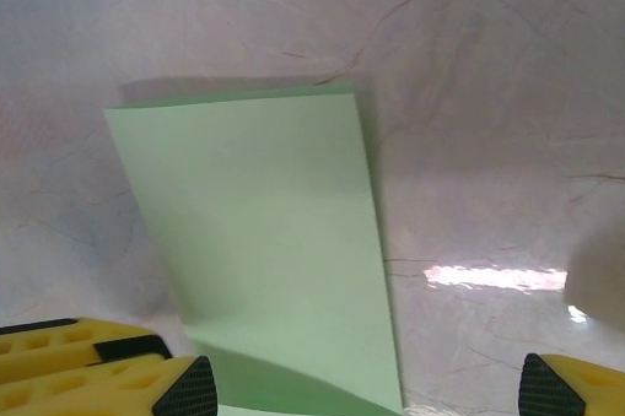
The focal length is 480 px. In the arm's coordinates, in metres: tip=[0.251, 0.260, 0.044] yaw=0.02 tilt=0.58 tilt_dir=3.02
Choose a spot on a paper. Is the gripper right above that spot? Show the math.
Paper: at (267, 221)
Where the gripper would land: (443, 292)
Gap right in the image ≈ -0.059 m
Gap up in the image ≈ 0.006 m
Image right, in the arm's axes = (cos(yaw), sin(yaw)) = (cos(0.02), sin(0.02)) = (1.000, 0.020)
Image up, in the arm's axes = (-sin(yaw), cos(yaw)) = (-0.020, 1.000)
Move = gap right × image right + gap up × image up = -0.059 × (1.000, 0.020) + 0.006 × (-0.020, 1.000) = (-0.059, 0.005) m
Goal = tip + move = (0.251, 0.260) + (-0.059, 0.005) = (0.192, 0.265) m
Length of the move = √((-0.059)² + 0.005²) = 0.059 m
Lined up (within 0.02 m)? 0.059 ≥ 0.02, so no
